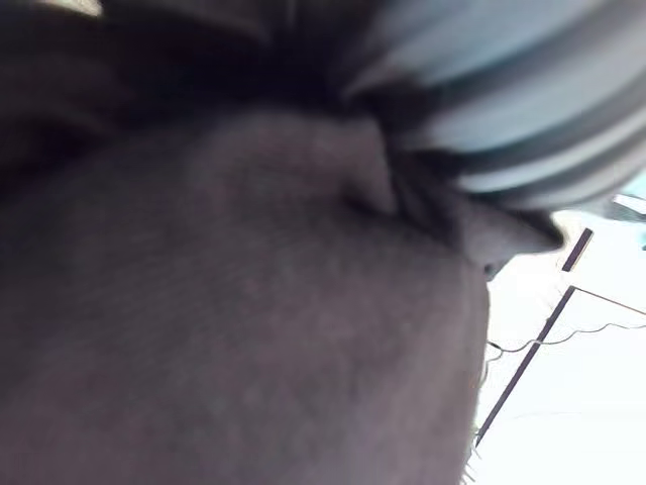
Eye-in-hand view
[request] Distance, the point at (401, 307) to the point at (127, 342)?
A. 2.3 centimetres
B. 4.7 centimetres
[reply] B
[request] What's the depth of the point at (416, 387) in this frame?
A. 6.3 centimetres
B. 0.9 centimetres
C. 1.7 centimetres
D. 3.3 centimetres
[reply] A
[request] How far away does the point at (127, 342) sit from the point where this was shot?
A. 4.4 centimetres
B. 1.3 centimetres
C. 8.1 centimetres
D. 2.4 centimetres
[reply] A
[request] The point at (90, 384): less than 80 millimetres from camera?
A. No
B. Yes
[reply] B
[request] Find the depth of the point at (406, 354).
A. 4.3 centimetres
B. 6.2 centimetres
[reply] B
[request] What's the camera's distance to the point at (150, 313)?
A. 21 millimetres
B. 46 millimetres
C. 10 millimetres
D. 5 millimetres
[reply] B
